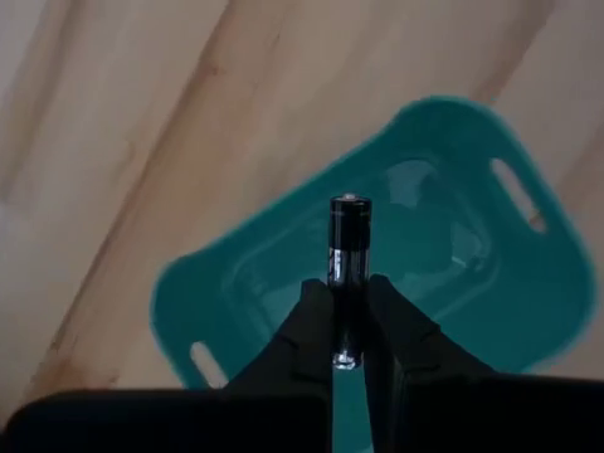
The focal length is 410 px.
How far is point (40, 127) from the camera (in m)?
0.228
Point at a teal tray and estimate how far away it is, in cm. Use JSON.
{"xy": [495, 276], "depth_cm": 19.2}
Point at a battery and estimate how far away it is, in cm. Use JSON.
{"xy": [349, 209], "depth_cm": 9.5}
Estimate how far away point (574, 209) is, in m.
0.193
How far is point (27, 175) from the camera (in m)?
0.232
